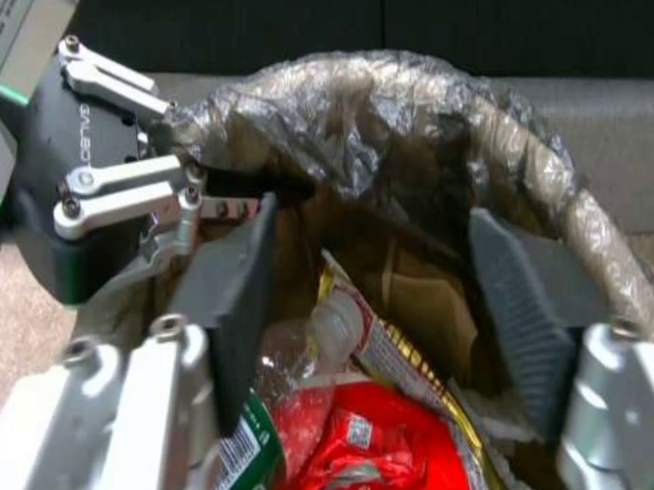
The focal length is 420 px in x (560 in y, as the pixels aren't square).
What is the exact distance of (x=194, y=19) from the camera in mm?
468

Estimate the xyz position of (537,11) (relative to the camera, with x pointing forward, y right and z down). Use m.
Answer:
(0.401, 0.210, -0.175)

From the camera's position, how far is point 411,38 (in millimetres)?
442

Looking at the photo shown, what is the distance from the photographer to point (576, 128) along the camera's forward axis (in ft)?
1.44

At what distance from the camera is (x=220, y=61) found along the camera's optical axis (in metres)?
0.49

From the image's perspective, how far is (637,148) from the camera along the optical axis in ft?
1.47

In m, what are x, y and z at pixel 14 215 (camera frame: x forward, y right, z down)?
(0.160, -0.118, -0.008)

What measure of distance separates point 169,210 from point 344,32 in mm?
336

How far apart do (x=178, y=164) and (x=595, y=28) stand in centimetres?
42.6

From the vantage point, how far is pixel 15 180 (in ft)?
0.52

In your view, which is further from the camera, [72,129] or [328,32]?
[328,32]

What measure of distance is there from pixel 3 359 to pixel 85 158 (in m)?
0.64

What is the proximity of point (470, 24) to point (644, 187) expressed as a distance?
268 millimetres

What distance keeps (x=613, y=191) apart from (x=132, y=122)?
1.733 feet

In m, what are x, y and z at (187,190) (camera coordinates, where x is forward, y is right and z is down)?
(0.176, -0.058, -0.017)

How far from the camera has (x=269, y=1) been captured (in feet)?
1.46

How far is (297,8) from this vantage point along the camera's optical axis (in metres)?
0.45

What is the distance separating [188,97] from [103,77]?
338 mm

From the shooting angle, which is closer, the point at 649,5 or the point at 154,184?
the point at 154,184

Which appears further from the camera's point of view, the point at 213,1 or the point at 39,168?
the point at 213,1

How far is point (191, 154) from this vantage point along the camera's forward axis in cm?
18.5
